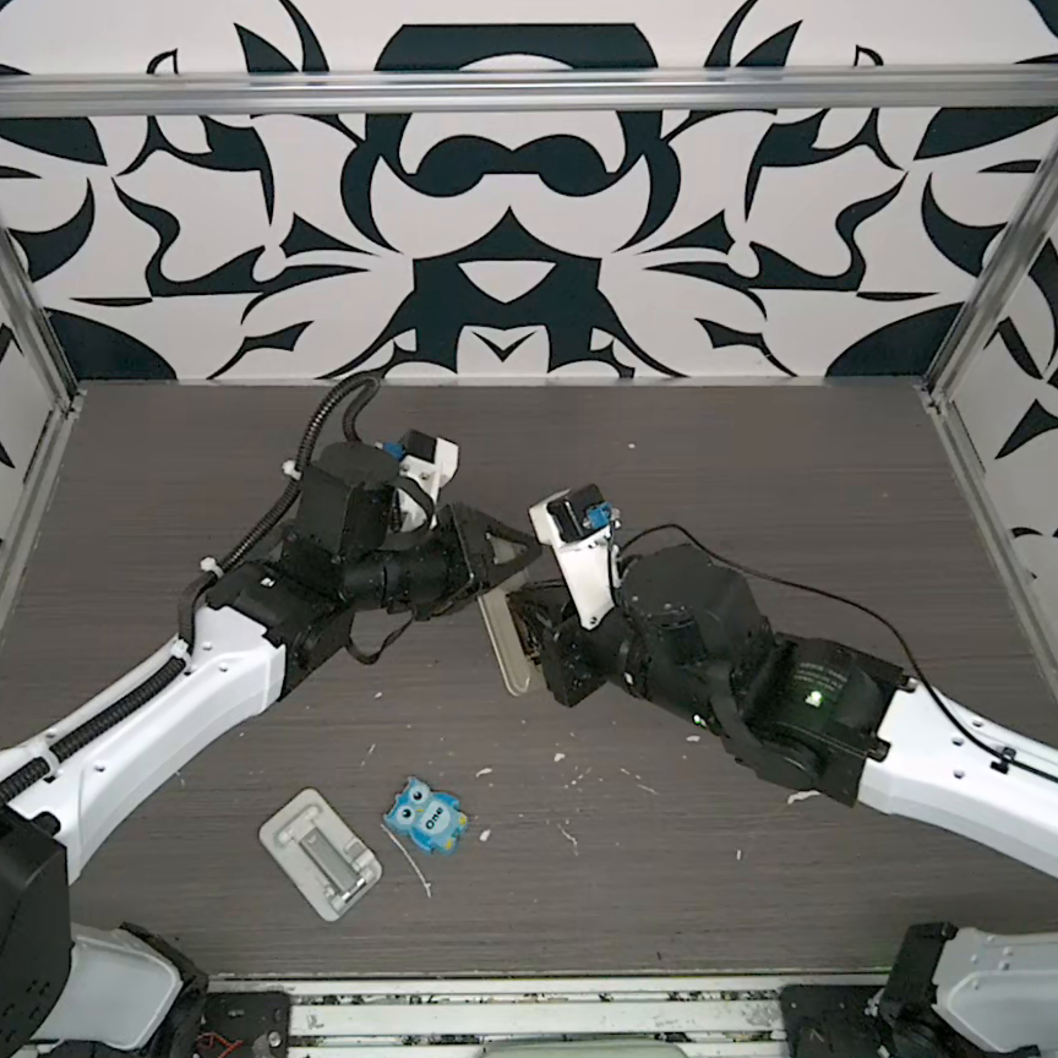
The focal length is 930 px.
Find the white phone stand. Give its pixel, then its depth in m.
(333, 868), 0.821 m
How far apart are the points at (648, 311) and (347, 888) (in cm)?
76.8
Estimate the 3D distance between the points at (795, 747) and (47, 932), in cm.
39.5
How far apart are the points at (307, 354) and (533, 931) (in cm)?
75.2
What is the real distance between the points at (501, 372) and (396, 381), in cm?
14.5
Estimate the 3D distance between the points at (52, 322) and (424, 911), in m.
0.855
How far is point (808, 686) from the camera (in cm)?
53.0
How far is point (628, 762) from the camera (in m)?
0.908
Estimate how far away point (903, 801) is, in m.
0.503
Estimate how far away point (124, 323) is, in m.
1.205
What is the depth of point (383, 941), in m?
0.808
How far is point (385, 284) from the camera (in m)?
1.157
